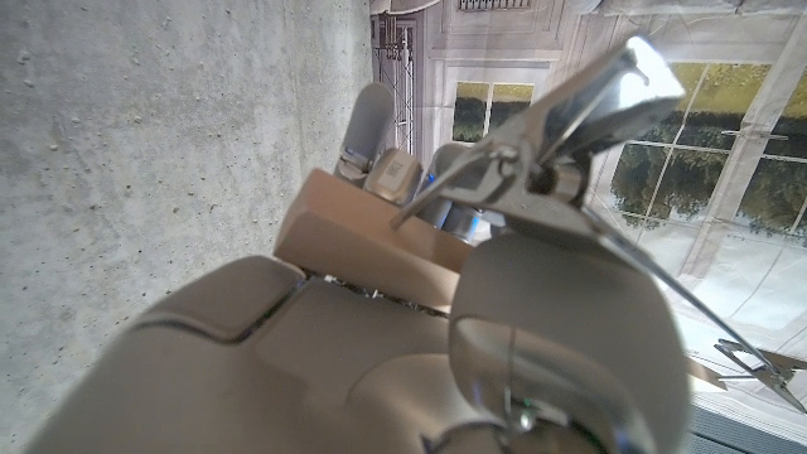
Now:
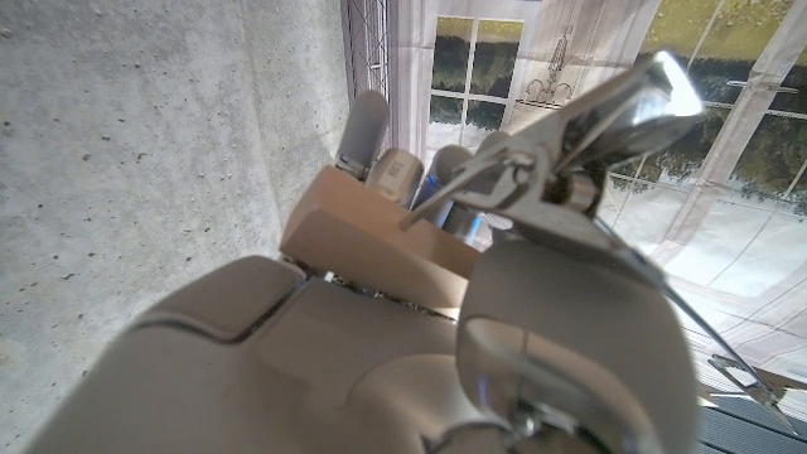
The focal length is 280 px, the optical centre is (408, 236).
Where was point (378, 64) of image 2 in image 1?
[405, 121]
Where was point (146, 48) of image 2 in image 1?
[227, 121]
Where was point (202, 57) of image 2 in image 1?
[264, 124]
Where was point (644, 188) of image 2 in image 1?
[657, 225]
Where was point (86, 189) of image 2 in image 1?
[172, 236]
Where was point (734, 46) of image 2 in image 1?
[723, 101]
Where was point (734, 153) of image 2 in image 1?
[737, 192]
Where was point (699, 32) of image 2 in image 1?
[690, 91]
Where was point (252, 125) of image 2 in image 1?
[297, 176]
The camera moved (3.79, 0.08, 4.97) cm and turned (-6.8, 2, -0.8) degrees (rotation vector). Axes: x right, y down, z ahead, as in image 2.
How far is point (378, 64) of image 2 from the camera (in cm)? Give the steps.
Match in image 1: (405, 121)
Lens distortion: small, but non-square pixels can throw off triangulation
Depth by eye ≈ 61.9 cm
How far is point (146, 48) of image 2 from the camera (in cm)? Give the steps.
Match in image 1: (227, 121)
Lens distortion: small, but non-square pixels can throw off triangulation
Depth by eye ≈ 36.7 cm
